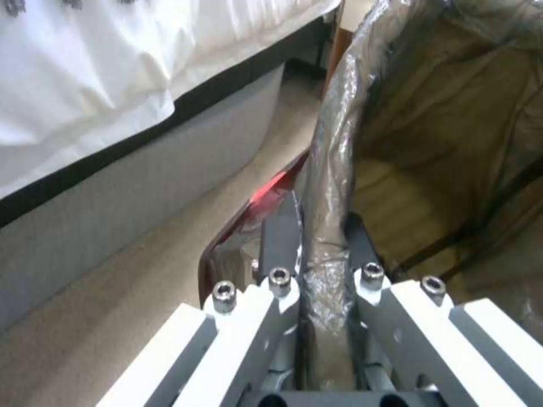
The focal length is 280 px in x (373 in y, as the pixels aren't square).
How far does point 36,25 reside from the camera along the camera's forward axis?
0.720 feet

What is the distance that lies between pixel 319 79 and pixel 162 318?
49.04 inches

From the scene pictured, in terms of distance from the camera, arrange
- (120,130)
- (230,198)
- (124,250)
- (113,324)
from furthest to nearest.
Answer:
1. (230,198)
2. (124,250)
3. (113,324)
4. (120,130)

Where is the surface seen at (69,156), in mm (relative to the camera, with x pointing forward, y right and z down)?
(305, -226, -40)

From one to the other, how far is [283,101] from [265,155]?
0.395 metres

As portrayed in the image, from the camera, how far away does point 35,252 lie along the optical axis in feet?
1.250

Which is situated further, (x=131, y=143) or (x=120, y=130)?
(x=131, y=143)

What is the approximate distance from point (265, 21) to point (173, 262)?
421mm

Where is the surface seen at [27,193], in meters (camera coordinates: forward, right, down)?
(0.309, -0.277, -0.010)

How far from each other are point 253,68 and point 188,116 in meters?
0.237

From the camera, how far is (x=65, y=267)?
0.437 metres

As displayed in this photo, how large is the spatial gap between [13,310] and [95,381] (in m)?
0.147

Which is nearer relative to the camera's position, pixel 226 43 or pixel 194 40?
pixel 194 40

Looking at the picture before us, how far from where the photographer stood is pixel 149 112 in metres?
0.362

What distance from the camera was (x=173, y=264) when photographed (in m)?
0.534

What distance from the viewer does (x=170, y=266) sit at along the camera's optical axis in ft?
1.734

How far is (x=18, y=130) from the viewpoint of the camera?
23.6cm

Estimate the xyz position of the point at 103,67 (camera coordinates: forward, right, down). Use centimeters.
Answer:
(28.2, -17.4, -10.6)

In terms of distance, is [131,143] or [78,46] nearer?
[78,46]

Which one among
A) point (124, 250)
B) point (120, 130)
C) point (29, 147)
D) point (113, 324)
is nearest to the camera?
point (29, 147)

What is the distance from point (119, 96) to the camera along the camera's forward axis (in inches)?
12.32

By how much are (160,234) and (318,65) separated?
1095mm

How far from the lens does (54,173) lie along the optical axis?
32.5cm
